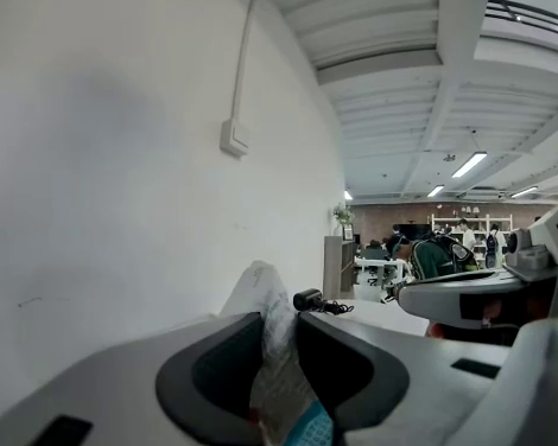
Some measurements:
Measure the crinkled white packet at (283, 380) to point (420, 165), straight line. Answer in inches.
165.6
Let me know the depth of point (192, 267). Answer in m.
0.403
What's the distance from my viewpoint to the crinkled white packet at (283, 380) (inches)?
3.4
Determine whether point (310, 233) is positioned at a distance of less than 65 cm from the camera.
Nope.
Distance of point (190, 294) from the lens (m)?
0.393
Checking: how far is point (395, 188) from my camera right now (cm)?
435.0
